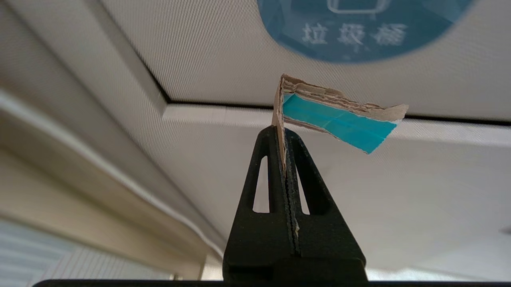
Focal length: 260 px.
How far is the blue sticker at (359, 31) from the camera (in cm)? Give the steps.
Physical size ≈ 9.1 cm
Edge pixels: (267, 31), (445, 31)
Apparent size = 445 - 267 = 178 px
Depth = focal length * physical size / apparent size = 260 * 9.1 / 178 = 13.3 cm
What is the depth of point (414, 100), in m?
0.180
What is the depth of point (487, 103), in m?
0.172
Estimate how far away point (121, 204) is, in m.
0.323
